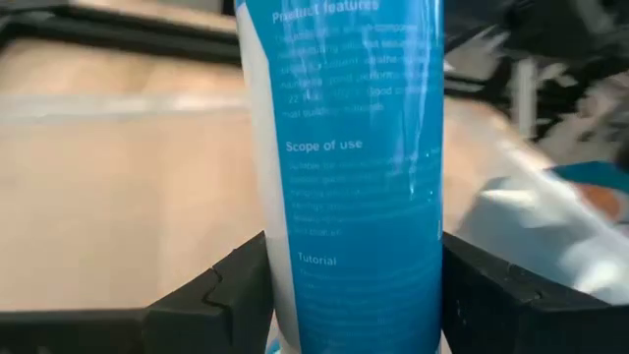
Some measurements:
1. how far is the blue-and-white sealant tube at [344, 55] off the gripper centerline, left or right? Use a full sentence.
The lateral shift required before the jaws line up with the blue-and-white sealant tube at [344, 55] is 0.4 centimeters left.
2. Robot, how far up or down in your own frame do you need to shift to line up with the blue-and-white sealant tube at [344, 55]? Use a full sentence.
In the tool frame, the up-or-down offset from the tool line to the blue-and-white sealant tube at [344, 55] is 5.7 centimeters up.
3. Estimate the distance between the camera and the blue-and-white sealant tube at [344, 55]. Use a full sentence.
Looking through the camera, the blue-and-white sealant tube at [344, 55] is about 6.4 centimeters away.
